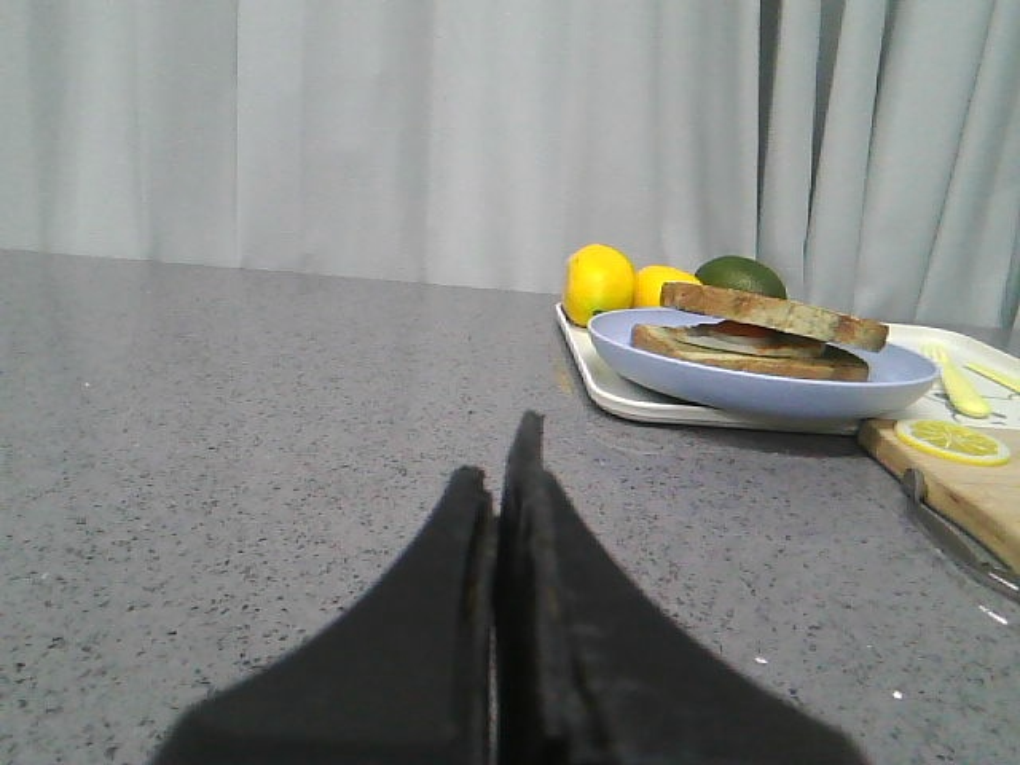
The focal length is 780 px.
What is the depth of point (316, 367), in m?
0.52
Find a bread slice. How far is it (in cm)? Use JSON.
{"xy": [773, 313], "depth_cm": 48.9}
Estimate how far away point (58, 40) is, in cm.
70.9
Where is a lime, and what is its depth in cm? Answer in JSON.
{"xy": [741, 276], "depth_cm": 66.5}
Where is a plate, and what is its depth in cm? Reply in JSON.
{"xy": [765, 384], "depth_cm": 43.2}
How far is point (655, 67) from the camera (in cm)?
75.0
